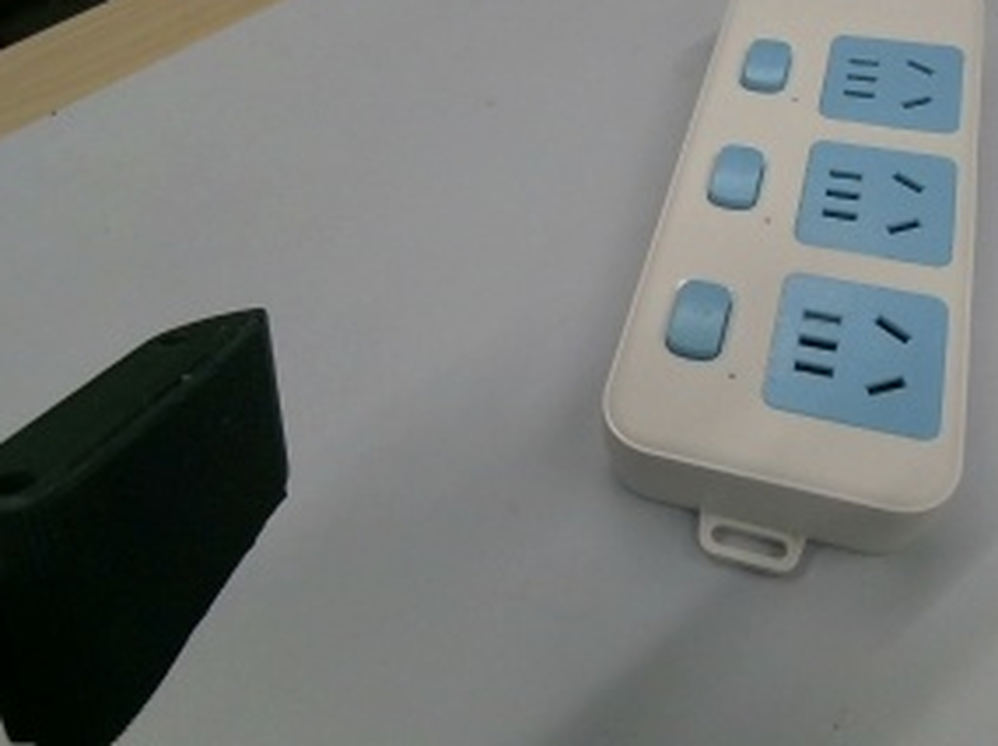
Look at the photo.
Tell me how wide the blue switch is. Tell me briefly.
=> The blue switch is approximately 0.5 inches in width.
Estimate depth: the blue switch. Tell me briefly.
=> The depth of the blue switch is 6.4 inches.
